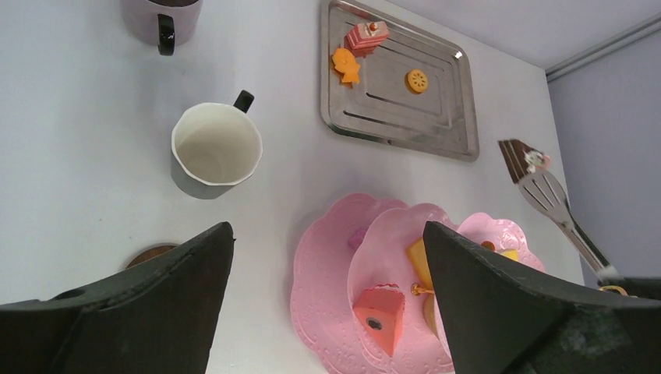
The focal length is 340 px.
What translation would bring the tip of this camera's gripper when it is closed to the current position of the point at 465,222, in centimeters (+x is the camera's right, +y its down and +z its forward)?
(12.1, 1.3, 15.0)

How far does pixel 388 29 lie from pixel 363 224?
37.6 centimetres

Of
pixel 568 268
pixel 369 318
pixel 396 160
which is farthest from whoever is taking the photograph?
pixel 568 268

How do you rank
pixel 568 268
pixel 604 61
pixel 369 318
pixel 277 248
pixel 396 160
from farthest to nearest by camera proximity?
pixel 604 61, pixel 568 268, pixel 396 160, pixel 277 248, pixel 369 318

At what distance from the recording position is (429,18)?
0.687 m

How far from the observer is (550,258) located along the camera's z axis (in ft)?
2.334

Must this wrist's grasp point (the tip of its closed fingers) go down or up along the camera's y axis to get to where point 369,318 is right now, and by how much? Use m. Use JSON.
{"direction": "down", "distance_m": 0.113}

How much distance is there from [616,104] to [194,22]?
91.5 centimetres

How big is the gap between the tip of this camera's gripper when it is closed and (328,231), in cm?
31.2

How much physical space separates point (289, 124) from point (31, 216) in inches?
12.07

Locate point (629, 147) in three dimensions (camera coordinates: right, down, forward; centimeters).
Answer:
(67.5, -9.2, 75.3)

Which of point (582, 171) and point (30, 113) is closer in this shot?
point (30, 113)

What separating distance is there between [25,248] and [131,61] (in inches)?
9.12

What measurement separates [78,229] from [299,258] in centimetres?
24.1

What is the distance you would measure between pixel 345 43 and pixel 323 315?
429 mm

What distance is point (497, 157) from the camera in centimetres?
69.9

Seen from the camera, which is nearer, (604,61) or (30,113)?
(30,113)

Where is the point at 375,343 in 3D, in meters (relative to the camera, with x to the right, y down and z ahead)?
(0.045, 0.162, 0.349)

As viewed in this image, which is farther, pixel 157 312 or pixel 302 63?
pixel 302 63

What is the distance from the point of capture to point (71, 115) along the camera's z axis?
359 millimetres

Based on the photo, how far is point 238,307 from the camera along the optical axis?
39.8 cm

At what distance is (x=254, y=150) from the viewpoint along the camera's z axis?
0.338 m

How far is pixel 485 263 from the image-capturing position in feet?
0.307

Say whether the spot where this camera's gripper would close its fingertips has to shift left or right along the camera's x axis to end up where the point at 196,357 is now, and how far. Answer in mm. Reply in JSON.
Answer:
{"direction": "left", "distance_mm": 42}

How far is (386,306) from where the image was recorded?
32.5 cm

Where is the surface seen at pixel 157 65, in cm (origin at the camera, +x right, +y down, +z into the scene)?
(-21.7, -15.3, 41.3)

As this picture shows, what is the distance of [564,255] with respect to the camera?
738mm
